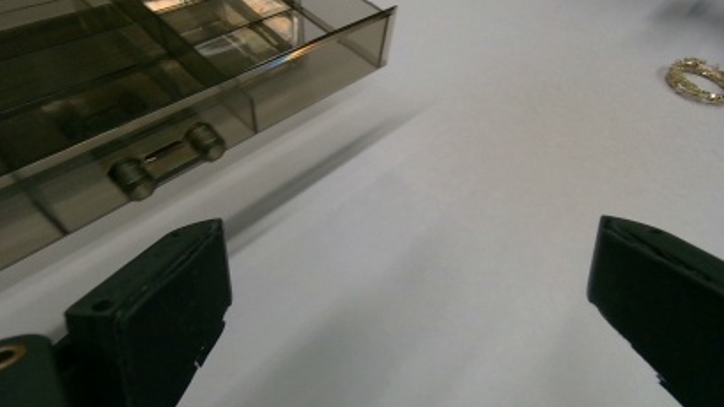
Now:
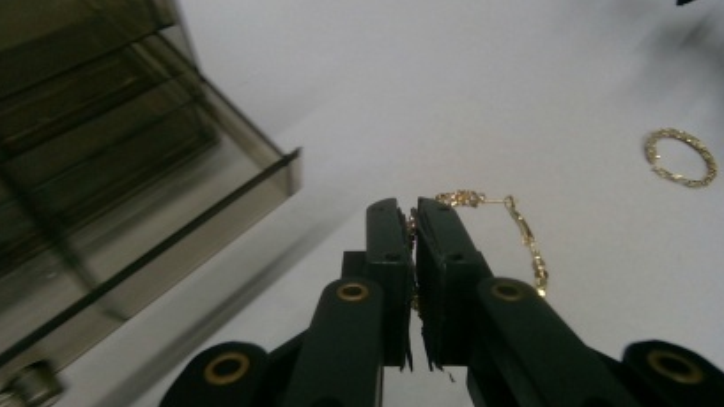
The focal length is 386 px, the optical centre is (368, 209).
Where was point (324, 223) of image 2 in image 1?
[396, 117]
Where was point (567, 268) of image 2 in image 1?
[614, 153]
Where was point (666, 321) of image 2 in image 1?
[713, 191]
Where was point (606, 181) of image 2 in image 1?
[636, 98]
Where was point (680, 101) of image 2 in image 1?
[690, 49]
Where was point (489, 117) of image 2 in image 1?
[525, 55]
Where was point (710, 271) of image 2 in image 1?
out of view
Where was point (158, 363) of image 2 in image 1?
[264, 204]
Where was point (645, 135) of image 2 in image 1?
[664, 70]
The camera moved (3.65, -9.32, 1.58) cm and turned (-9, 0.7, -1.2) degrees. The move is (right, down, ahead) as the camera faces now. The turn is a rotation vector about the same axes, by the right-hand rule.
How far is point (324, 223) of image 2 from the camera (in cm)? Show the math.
Same point in image 1: (396, 117)
Lens distortion: small
Corrected for the turn = (396, 117) rotated by (9, -0.7, 1.2) degrees = (395, 51)
Disparity in y = 51 - 223 = -172 px
Pixels from centre = 51 - 209 = -158 px
Depth = (focal length · move down - pixels from centre · move ahead) / disparity = (386 · (-9.32) - (-158) · 1.58) / (-172) = (-3597.52 - (-249.64)) / (-172) = -3347.88 / (-172) = 19.5 cm
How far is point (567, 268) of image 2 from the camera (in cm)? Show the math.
Same point in image 1: (614, 153)
Lens distortion: small
Corrected for the turn = (614, 153) rotated by (9, -0.7, 1.2) degrees = (618, 95)
Disparity in y = 95 - 268 = -173 px
Pixels from centre = 95 - 209 = -114 px
Depth = (focal length · move down - pixels from centre · move ahead) / disparity = (386 · (-9.32) - (-114) · 1.58) / (-173) = (-3597.52 - (-180.12)) / (-173) = -3417.4 / (-173) = 19.8 cm
